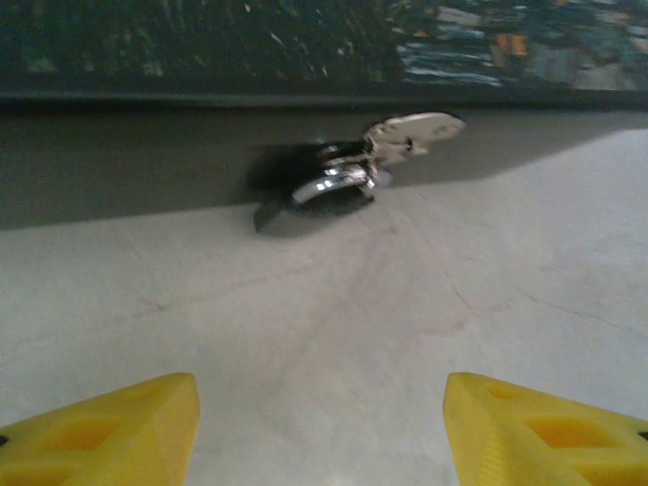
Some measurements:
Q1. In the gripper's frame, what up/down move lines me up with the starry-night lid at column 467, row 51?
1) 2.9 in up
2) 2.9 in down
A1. 1

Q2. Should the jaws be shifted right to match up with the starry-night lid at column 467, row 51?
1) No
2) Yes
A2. 2

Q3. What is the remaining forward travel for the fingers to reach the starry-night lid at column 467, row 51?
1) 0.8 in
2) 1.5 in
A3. 1

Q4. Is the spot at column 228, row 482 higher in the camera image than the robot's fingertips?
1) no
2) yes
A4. 1

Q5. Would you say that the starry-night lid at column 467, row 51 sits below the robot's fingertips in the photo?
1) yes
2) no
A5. 2

